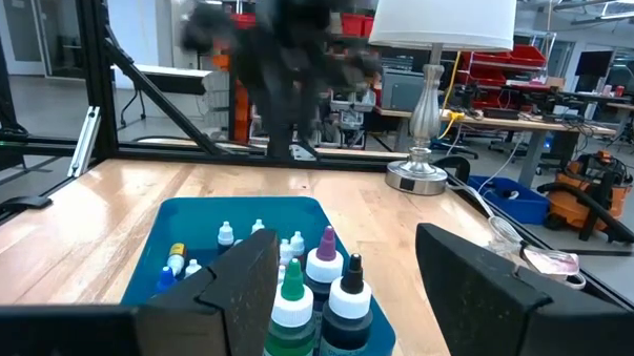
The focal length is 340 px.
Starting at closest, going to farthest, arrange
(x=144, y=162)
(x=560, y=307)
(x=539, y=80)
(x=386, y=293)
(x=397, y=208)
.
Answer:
(x=560, y=307) < (x=386, y=293) < (x=397, y=208) < (x=144, y=162) < (x=539, y=80)

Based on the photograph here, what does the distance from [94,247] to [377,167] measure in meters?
0.573

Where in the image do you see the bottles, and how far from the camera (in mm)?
(323,276), 251 mm

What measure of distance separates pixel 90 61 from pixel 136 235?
40.7cm

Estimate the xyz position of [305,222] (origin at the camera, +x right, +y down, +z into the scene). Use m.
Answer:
(-0.014, 0.054, 0.417)

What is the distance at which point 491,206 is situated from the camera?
615 mm

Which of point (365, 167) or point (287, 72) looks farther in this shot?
point (365, 167)

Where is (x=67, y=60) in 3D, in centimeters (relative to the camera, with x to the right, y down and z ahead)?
(-340.9, -161.3, 459.6)

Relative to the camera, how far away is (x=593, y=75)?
300.9 cm

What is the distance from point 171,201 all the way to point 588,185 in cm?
284.3

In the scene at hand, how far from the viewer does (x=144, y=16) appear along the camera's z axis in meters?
4.258

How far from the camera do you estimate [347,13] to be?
283 mm

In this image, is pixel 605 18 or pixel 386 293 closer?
pixel 386 293

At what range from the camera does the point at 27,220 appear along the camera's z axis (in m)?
0.459

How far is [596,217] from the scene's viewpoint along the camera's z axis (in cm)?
235.4

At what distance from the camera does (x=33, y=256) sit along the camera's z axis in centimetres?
38.3

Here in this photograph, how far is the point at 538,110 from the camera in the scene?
9.278 feet

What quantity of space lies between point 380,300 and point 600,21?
5629mm
